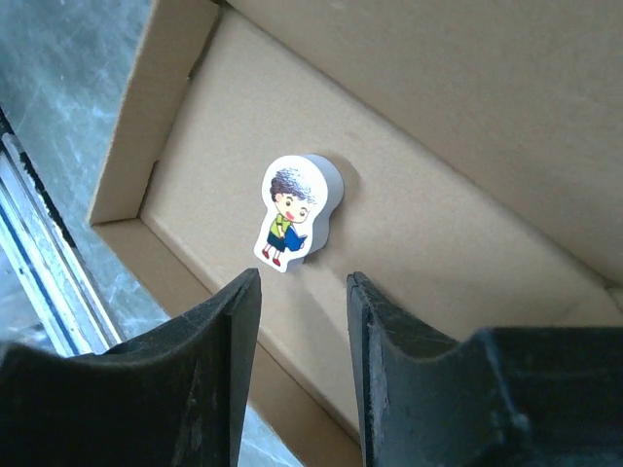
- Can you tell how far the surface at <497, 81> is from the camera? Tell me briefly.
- 0.074 metres, roughly.
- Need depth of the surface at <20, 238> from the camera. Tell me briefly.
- 0.321 metres or so.
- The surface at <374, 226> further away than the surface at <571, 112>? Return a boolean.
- True
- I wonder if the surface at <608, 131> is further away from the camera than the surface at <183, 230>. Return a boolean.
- False
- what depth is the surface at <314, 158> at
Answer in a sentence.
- Its depth is about 0.157 metres.
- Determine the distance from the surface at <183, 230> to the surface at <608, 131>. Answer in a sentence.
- They're about 0.199 metres apart.
